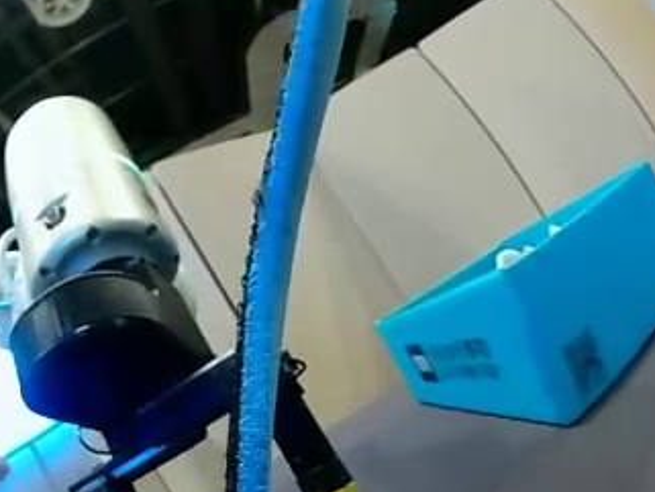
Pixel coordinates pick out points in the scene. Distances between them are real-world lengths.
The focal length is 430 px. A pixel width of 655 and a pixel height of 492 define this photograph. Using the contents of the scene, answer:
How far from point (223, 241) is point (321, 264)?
0.425 meters

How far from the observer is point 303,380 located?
5.153ft

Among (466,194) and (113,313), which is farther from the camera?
(466,194)

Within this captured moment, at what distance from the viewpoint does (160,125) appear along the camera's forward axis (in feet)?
16.859

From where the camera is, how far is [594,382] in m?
0.301

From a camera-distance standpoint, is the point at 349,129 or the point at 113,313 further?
the point at 349,129

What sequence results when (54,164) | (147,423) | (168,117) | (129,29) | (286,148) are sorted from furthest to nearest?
(168,117) → (129,29) → (54,164) → (147,423) → (286,148)

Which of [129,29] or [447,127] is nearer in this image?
[447,127]

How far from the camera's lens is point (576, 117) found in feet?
5.479

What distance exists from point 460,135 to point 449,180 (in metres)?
0.235

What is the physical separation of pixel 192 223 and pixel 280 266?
5.491ft

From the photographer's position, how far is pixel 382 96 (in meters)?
2.035

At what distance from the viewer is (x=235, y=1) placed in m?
4.308

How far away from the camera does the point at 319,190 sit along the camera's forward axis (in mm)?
2013

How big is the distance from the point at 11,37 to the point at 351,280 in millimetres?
3994

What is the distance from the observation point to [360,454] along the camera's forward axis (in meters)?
0.544

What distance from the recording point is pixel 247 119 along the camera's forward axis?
5.722 meters

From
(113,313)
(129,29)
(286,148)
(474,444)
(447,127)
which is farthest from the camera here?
(129,29)

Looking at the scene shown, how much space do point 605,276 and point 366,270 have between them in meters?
1.597

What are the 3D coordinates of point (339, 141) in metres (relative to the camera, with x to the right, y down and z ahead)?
(0.070, -0.509, 2.057)

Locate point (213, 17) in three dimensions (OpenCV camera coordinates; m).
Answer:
(-1.148, -2.707, 4.344)

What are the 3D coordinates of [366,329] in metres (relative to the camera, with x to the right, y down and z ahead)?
(0.166, 0.347, 1.787)

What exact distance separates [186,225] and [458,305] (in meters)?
1.432
